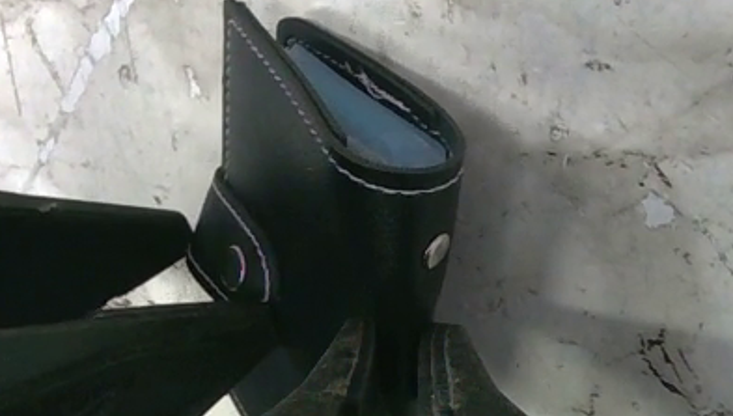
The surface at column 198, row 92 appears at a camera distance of 21.4 centimetres.
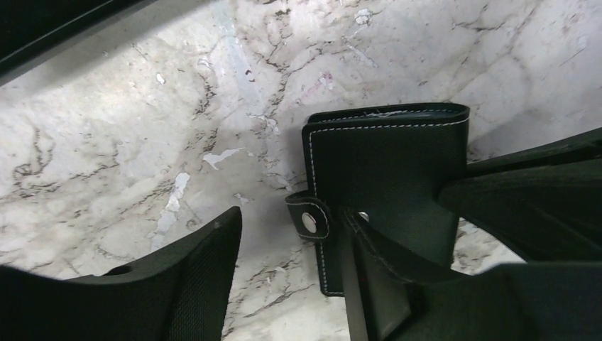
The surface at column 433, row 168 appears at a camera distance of 14.5 centimetres.
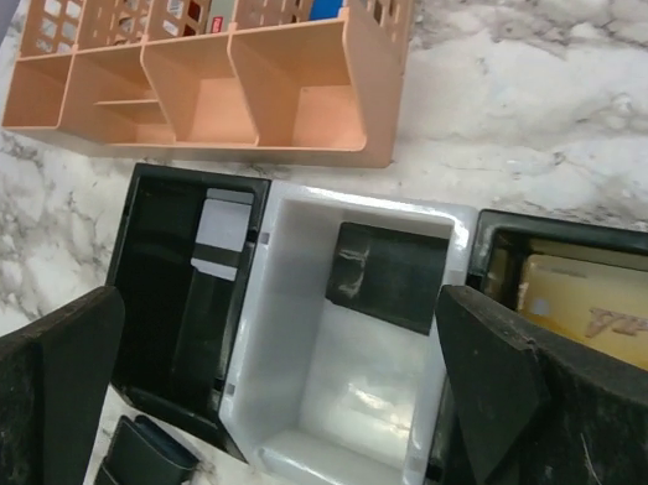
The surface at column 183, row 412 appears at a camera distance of 36.7 centimetres.
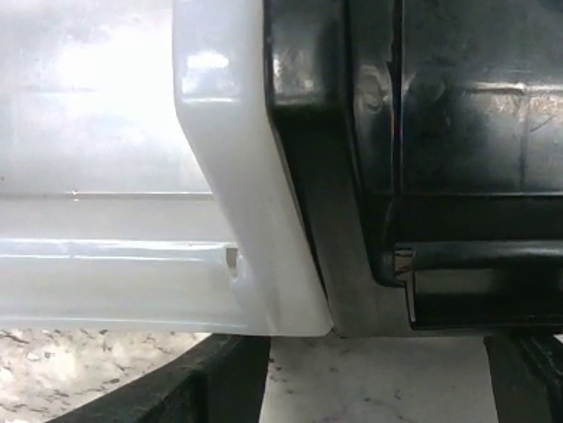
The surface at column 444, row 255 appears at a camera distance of 9.2 centimetres.
